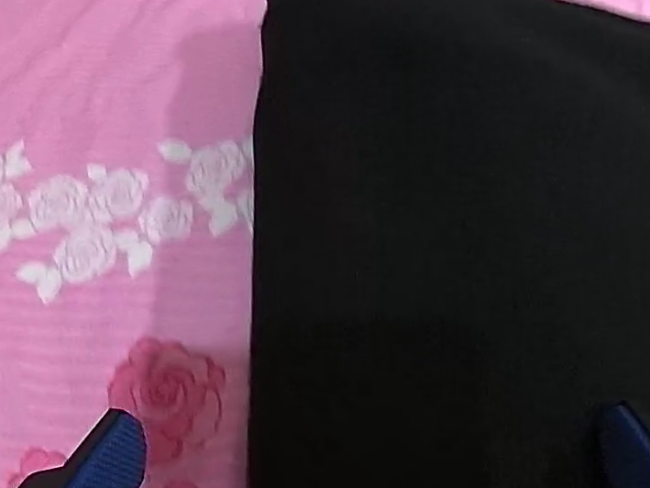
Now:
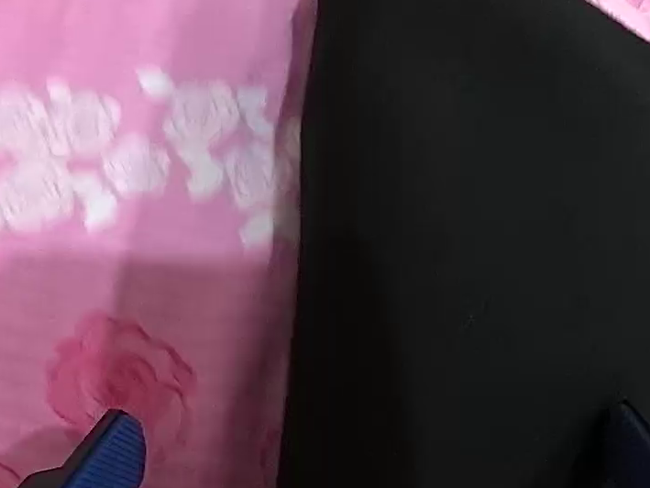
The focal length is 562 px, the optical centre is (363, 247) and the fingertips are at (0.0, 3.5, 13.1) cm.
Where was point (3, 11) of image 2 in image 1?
[41, 117]
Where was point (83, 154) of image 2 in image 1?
[121, 217]
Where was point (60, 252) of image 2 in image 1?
[111, 295]
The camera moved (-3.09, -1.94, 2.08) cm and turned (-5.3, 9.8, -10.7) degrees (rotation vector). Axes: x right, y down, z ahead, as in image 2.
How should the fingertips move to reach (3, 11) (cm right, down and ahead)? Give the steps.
Match in image 1: (41, 117)
Lens distortion: too large to triangulate
Estimated depth ≈ 16.9 cm
Right of the camera ≈ -13.9 cm
Down from the camera ≈ -9.1 cm
From the fingertips = (right, down, depth) − fingertips = (-13.9, -9.1, 16.9) − (0.0, 3.5, 13.1) = (-13.9, -12.6, 3.8) cm
Between the fingers? no
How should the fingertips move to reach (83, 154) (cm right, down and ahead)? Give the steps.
Match in image 1: (121, 217)
Lens distortion: too large to triangulate
Estimated depth ≈ 15.4 cm
Right of the camera ≈ -8.5 cm
Down from the camera ≈ -2.8 cm
From the fingertips = (right, down, depth) − fingertips = (-8.5, -2.8, 15.4) − (0.0, 3.5, 13.1) = (-8.5, -6.3, 2.3) cm
Between the fingers? no
